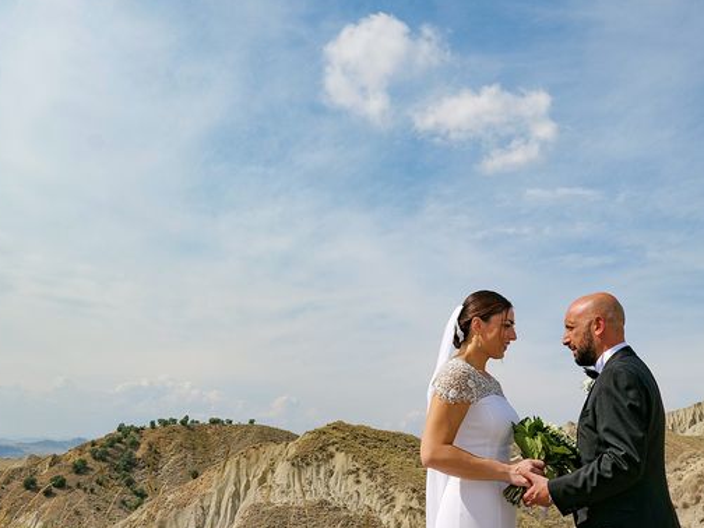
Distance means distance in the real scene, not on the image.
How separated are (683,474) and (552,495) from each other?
836 inches

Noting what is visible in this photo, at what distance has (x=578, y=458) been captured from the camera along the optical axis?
14.8 feet

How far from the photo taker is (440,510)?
4613mm

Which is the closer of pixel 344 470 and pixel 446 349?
pixel 446 349

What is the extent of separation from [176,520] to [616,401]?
3018cm

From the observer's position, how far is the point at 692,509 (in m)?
20.8

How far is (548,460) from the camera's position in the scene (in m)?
4.43

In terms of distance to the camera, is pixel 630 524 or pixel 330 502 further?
pixel 330 502

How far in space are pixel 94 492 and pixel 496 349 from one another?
4859 centimetres

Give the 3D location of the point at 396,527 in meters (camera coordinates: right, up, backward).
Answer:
(1.33, -7.98, -25.76)

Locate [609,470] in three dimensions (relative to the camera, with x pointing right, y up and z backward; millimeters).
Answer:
(1196, -958, -3942)

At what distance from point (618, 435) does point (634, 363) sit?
36 centimetres

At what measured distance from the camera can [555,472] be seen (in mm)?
4432

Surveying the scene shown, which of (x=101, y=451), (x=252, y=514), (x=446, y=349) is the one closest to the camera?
(x=446, y=349)

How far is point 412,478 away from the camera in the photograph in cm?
2801

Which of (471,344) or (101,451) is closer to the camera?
(471,344)

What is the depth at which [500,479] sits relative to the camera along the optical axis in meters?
4.38

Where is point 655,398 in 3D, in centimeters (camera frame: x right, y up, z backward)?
(147, -65, -410)

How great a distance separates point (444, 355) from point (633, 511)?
130cm

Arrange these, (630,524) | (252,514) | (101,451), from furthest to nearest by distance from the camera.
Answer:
(101,451) > (252,514) > (630,524)

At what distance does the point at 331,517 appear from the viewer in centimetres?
2719

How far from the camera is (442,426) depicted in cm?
443

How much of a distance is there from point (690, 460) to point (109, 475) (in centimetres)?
3595
